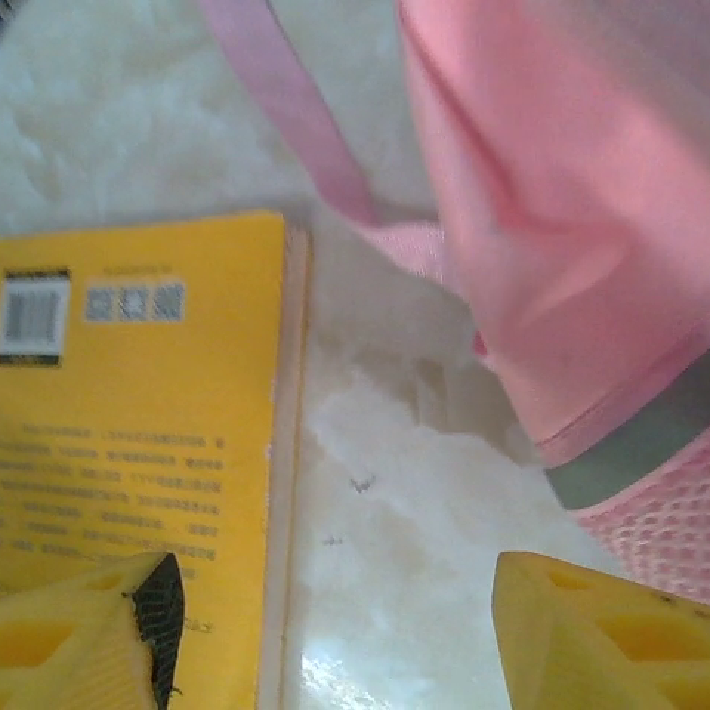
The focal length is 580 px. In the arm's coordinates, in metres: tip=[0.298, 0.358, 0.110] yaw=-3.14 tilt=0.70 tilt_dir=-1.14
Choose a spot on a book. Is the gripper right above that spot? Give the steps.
Book: at (126, 444)
Where the gripper would land: (437, 523)
Offset right in the image ≈ -0.105 m
Offset up in the image ≈ 0.026 m
Image right, in the arm's axes = (cos(yaw), sin(yaw)) = (cos(-3.14), sin(-3.14)) = (-1.000, -0.002)
Image up, in the arm's axes = (-sin(yaw), cos(yaw)) = (0.002, -1.000)
Move = offset right × image right + offset up × image up = -0.105 × (-1.000, -0.002) + 0.026 × (0.002, -1.000) = (0.105, -0.026) m
New position = tip + move = (0.298, 0.358) + (0.105, -0.026) = (0.403, 0.332) m
Distance to move = √(0.105² + (-0.026)²) = 0.108 m
Lined up (within 0.02 m)? 0.108 ≥ 0.02, so no
